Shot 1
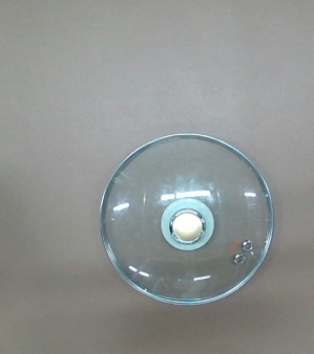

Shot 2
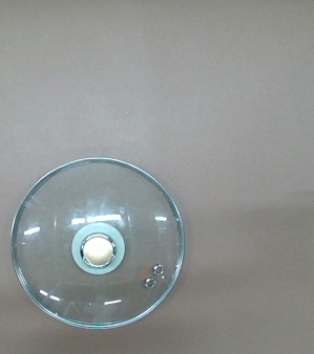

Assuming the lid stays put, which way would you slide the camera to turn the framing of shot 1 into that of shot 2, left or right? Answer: Right.
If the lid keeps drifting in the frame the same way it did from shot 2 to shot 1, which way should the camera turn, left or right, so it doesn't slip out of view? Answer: Right.
